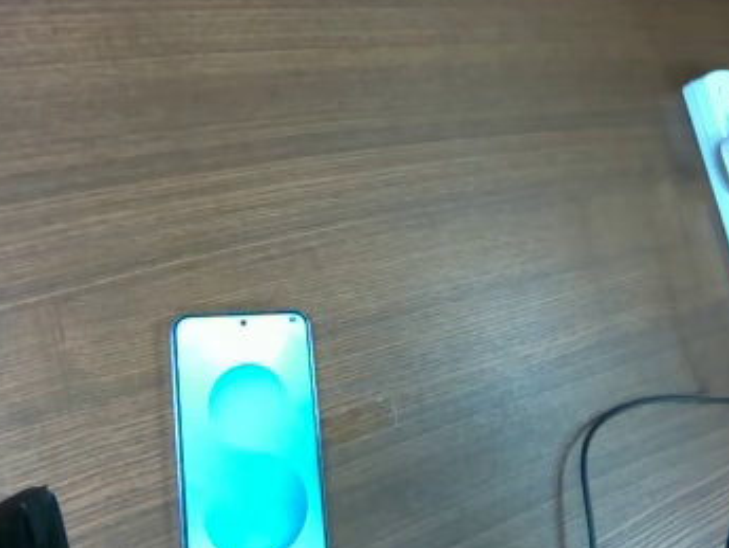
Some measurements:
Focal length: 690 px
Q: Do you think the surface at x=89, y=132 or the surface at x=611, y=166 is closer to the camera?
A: Looks like the surface at x=89, y=132.
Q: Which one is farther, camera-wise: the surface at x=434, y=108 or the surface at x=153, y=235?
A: The more distant is the surface at x=434, y=108.
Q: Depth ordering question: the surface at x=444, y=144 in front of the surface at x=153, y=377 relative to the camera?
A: No.
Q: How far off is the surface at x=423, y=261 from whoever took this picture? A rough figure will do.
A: The depth is 41 centimetres.
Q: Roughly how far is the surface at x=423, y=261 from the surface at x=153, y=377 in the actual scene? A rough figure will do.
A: That's roughly 17 centimetres.
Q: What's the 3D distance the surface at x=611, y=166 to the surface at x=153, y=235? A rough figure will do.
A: About 33 centimetres apart.
